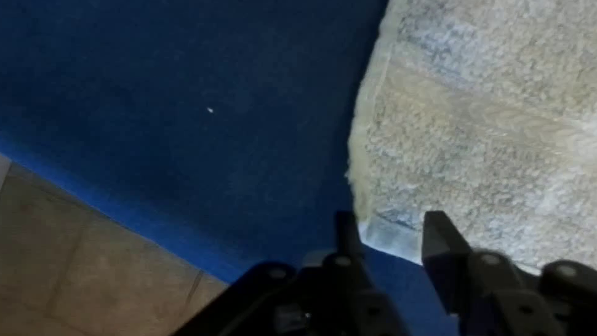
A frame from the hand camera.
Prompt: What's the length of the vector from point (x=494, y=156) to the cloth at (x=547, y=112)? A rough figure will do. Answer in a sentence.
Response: The distance is about 3 cm.

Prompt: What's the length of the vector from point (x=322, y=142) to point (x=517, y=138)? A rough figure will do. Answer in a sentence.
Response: The distance is about 8 cm.

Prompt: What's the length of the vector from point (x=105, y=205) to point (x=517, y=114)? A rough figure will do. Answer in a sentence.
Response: The distance is about 16 cm.

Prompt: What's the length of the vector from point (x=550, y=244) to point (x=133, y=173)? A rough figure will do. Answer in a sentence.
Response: The distance is about 17 cm.

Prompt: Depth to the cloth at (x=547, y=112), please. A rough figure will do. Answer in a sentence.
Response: I'd say 17 cm.

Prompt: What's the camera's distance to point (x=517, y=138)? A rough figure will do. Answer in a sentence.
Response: The depth is 18 cm.

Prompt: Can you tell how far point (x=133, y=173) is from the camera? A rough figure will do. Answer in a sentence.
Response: I'd estimate 18 cm.

